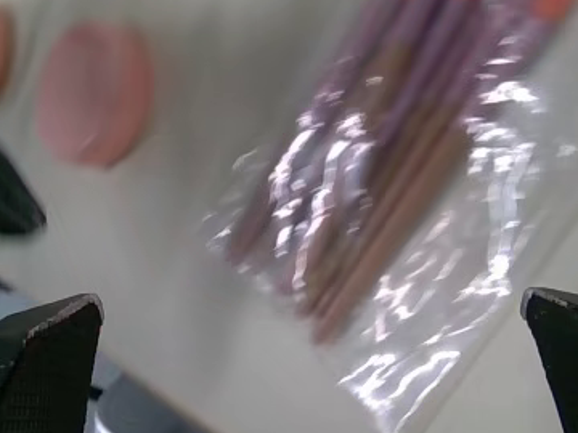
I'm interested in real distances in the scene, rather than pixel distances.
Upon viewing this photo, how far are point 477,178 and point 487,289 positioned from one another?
0.085 ft

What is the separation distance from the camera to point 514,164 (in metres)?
0.146

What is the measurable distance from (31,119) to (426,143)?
0.632 ft

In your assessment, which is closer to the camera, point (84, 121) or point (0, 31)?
point (84, 121)

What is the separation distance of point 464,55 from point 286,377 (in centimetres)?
9.6

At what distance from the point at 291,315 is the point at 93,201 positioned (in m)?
0.105

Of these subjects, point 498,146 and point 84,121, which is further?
point 84,121

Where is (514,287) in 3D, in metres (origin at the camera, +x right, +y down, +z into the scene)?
(0.050, 0.016, 0.142)

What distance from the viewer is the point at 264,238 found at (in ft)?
0.614

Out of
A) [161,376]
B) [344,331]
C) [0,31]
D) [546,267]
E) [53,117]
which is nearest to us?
[546,267]

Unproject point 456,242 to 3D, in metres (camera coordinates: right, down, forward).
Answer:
(0.040, 0.006, 0.152)

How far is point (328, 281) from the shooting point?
17.1cm

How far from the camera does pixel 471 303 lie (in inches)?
5.82

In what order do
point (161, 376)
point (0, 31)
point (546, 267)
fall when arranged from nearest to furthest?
point (546, 267)
point (161, 376)
point (0, 31)

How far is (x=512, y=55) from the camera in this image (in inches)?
5.85

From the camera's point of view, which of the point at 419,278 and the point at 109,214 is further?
the point at 109,214

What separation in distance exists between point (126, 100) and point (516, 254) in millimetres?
145

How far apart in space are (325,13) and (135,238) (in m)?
0.101

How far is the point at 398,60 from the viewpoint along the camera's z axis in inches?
6.42

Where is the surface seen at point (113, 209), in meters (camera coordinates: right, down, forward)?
(-0.066, -0.003, 0.235)

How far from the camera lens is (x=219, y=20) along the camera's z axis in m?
0.212

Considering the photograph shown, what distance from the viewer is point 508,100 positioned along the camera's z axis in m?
0.148

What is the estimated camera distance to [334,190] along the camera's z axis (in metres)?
0.173
